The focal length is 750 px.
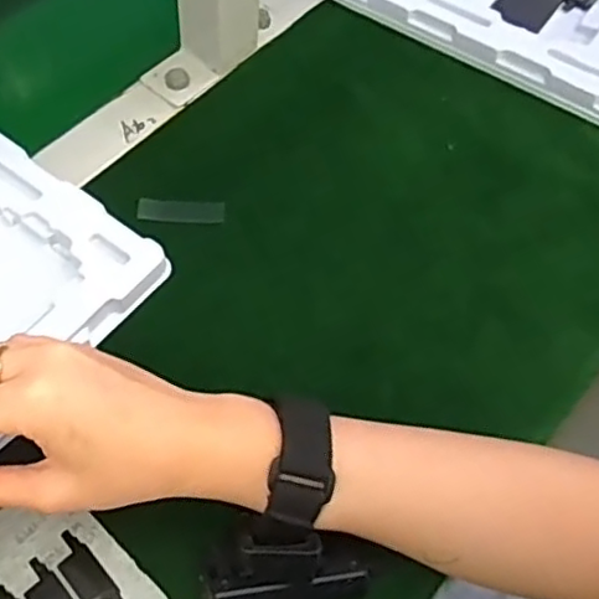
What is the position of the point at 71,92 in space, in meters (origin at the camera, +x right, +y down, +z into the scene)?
(-0.308, -0.280, 0.971)

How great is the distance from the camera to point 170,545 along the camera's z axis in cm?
35.3

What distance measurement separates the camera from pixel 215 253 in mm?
444

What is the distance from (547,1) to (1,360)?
1.508 feet

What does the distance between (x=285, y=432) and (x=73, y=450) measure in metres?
0.089

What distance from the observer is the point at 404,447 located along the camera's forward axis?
13.62 inches

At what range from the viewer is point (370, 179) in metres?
0.478

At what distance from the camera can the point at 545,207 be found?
18.85 inches

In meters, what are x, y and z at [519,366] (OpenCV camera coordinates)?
(0.114, 0.034, 0.420)

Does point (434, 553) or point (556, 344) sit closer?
point (434, 553)

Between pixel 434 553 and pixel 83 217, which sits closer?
pixel 434 553

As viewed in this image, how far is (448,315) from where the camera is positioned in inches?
16.88

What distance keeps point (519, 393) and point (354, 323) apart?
9.1 cm

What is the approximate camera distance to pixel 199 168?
0.470m

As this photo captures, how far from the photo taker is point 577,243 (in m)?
0.466

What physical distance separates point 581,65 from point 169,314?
0.322 meters

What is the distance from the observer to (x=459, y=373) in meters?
0.408

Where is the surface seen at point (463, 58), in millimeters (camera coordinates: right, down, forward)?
(111, -169, 532)

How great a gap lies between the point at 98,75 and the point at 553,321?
730 mm

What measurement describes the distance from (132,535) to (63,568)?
0.034 meters
